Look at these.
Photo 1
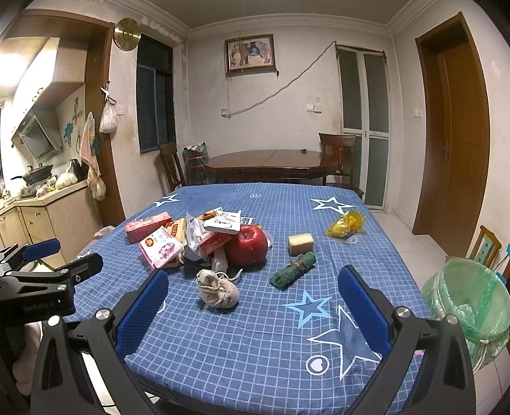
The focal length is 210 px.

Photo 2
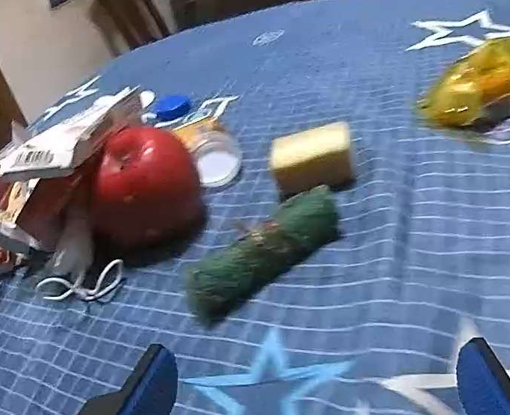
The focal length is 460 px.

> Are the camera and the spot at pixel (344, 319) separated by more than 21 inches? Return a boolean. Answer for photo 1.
False
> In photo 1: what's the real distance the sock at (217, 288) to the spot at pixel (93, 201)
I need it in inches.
67.1
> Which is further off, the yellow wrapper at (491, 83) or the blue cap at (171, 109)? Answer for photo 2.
blue cap
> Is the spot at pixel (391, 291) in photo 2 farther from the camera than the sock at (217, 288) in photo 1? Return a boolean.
False
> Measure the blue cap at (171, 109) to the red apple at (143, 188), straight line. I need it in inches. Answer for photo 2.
8.3
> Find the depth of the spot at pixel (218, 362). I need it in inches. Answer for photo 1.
7.4
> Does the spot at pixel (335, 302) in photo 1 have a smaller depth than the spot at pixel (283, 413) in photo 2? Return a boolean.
False
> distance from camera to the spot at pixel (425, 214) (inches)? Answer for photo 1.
61.9
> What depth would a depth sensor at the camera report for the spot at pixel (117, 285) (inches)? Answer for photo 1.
12.1
